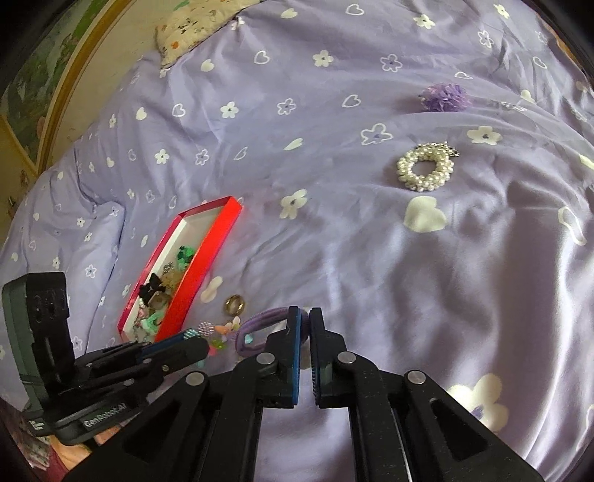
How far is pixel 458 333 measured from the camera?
0.10 meters

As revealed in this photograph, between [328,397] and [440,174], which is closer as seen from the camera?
[328,397]

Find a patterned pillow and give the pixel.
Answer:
(199, 26)

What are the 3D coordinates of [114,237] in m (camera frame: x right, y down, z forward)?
(-0.676, -0.063, 0.617)

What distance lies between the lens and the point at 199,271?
0.28 meters

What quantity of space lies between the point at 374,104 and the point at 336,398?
40.3 cm

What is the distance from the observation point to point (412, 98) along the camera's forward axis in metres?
0.28

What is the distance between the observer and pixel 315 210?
0.772ft

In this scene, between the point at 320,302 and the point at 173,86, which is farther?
the point at 173,86

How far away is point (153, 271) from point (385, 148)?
46.4 centimetres

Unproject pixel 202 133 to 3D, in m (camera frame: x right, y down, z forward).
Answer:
(-0.245, -0.298, 0.465)

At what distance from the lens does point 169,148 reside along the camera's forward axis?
49.4cm

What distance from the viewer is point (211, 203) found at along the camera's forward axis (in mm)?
374

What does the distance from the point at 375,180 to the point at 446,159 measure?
7.7 cm

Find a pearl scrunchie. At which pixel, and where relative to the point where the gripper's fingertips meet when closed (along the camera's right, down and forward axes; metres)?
(425, 171), offset (0.118, -0.117, 0.057)

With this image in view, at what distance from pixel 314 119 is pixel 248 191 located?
0.18 metres

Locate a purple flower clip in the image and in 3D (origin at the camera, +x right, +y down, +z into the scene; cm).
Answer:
[443, 96], at (19.1, -21.3, 20.9)

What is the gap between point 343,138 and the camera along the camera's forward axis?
28.9 cm

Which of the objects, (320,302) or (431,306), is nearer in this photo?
(431,306)

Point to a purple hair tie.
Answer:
(256,326)

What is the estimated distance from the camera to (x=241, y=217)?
0.33m
